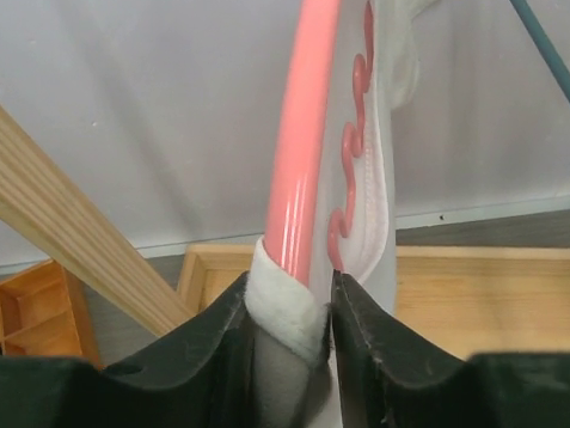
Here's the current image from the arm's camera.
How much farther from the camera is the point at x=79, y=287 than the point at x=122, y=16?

245 mm

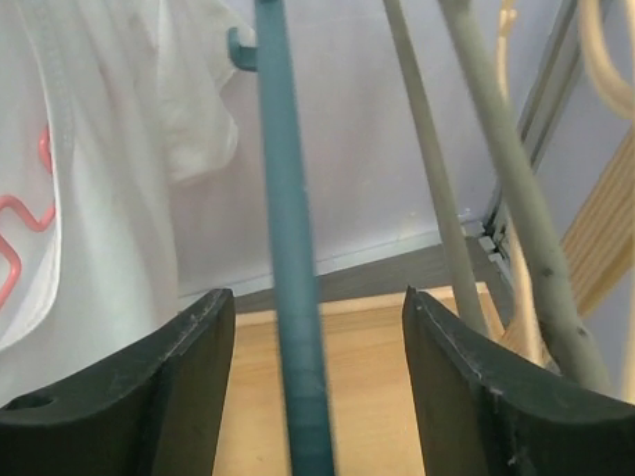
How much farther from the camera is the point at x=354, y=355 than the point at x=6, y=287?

383 mm

